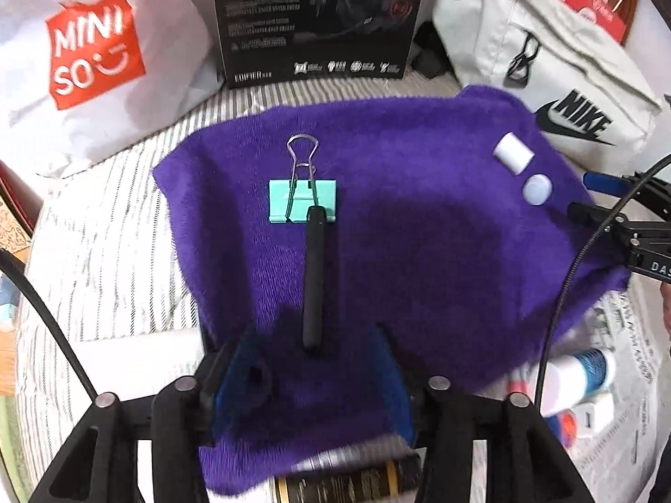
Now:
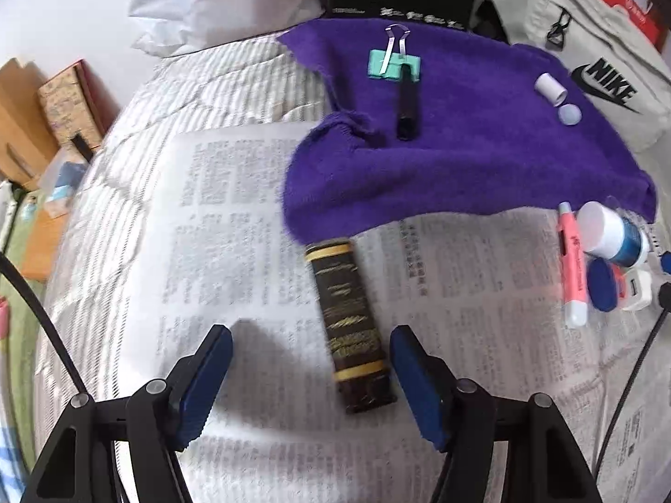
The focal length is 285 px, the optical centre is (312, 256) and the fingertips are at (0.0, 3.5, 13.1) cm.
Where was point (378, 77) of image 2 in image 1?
[283, 220]
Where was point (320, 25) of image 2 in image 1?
[203, 140]
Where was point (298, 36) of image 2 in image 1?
[173, 174]
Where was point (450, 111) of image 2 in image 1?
[382, 274]
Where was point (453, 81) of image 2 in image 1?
[386, 194]
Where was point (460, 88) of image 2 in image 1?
[395, 206]
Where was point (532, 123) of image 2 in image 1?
[491, 231]
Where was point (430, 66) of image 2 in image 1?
[354, 172]
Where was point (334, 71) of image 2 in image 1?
[216, 248]
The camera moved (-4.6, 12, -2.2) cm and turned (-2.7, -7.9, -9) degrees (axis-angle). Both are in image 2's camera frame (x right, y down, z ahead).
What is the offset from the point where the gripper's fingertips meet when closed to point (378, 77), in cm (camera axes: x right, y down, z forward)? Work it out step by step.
Same point in image 1: (283, 220)
Lens distortion: too large to triangulate
Depth by eye ~ 20.1 cm
Right of the camera ~ 5.6 cm
Down from the camera ~ -15.1 cm
From the fingertips = (right, down, depth) - fingertips = (5.6, -15.1, 20.1) - (0.0, 3.5, 13.1) = (5.6, -18.6, 7.0) cm
If I closed now, would that point be between the fingertips? no
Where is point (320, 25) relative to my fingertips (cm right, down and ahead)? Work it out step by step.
Same point in image 1: (203, 140)
Lens distortion: too large to triangulate
Depth by eye ~ 20.4 cm
Right of the camera ~ 0.8 cm
Down from the camera ~ -21.9 cm
From the fingertips = (right, down, depth) - fingertips = (0.8, -21.9, 20.4) - (0.0, 3.5, 13.1) = (0.8, -25.4, 7.3) cm
If I closed now, would that point be between the fingertips? no
